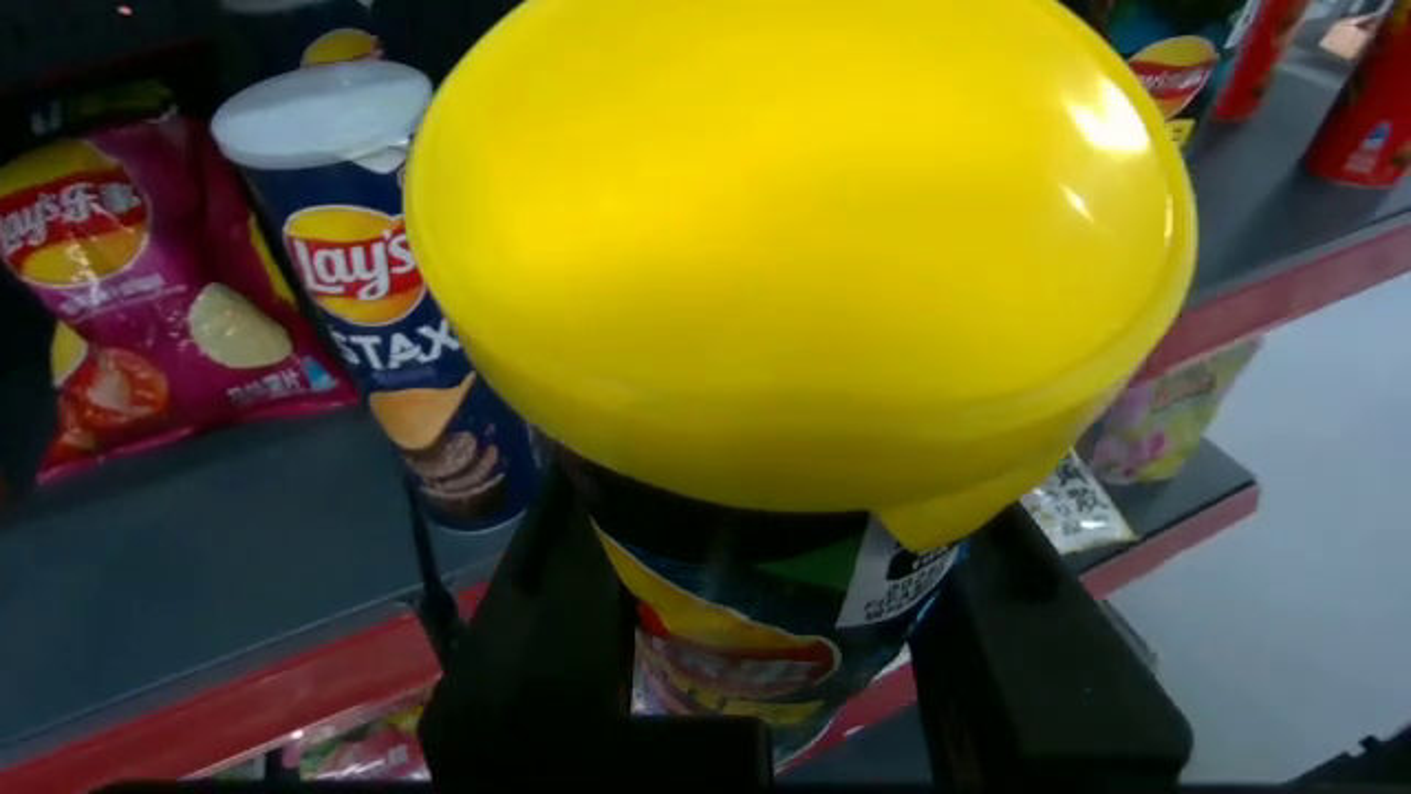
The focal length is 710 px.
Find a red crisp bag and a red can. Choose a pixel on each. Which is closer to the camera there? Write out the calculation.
Red crisp bag: at (188, 353), depth ~ 37.5 cm
Red can: at (1359, 153), depth ~ 54.1 cm
Comparison: 37.5 < 54.1
Closer: red crisp bag
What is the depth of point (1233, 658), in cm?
121.6
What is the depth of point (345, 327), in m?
0.25
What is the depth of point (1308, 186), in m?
0.54
